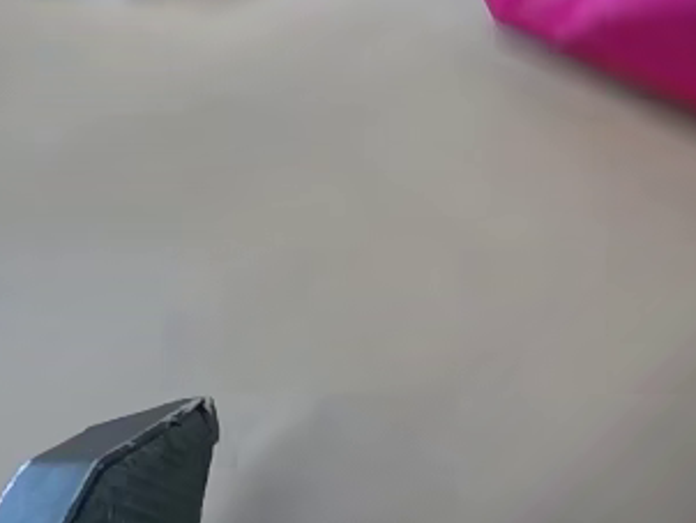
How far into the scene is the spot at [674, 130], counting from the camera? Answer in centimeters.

approx. 15.4 centimeters

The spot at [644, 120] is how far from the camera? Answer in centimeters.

approx. 15.6 centimeters

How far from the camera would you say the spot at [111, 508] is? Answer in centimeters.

approx. 7.4 centimeters

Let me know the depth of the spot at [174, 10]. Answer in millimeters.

approx. 201 millimeters

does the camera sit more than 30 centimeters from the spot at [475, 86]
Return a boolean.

false

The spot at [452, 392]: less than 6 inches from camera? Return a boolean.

true

